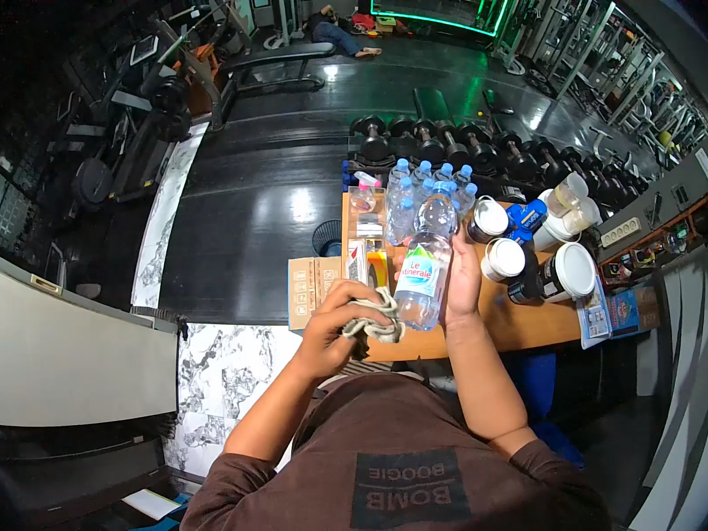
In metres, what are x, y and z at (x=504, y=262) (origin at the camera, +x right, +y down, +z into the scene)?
(0.477, -0.015, 0.770)

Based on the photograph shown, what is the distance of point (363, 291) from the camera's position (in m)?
0.329

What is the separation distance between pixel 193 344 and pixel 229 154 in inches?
62.80

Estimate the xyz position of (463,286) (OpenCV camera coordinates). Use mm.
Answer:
(144, 27, 338)

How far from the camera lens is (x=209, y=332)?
155.1 centimetres

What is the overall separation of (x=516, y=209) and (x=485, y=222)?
15.8 centimetres

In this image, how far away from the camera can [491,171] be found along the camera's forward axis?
3.181 ft

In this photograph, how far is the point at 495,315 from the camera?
828mm

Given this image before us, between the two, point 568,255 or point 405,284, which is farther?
point 568,255

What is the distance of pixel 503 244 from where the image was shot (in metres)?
0.789

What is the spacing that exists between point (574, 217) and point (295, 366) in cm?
94.4

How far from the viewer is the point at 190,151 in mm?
2095

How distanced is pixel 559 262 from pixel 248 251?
1695mm

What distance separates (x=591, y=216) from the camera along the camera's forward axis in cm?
63.0

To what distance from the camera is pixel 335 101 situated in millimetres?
2385

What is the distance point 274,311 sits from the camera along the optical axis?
157.3 centimetres

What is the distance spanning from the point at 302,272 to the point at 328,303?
3.281ft

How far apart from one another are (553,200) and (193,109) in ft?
8.993

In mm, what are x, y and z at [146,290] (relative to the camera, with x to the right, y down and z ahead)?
(-1571, 163, 1607)
